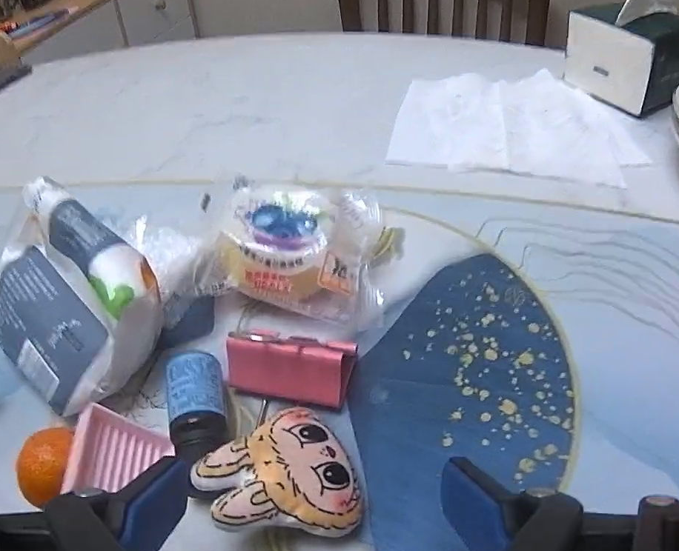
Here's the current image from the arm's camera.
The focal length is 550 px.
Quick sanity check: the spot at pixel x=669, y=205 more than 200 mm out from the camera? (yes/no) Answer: yes
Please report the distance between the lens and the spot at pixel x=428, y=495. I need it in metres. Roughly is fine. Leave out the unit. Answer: 0.20
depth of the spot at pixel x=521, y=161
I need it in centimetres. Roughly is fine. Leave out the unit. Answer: 36
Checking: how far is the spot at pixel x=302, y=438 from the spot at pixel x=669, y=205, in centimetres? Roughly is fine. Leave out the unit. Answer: 29
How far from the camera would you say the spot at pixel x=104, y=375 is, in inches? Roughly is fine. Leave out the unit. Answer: 9
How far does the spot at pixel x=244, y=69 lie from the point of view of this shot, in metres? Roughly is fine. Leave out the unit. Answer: 0.52
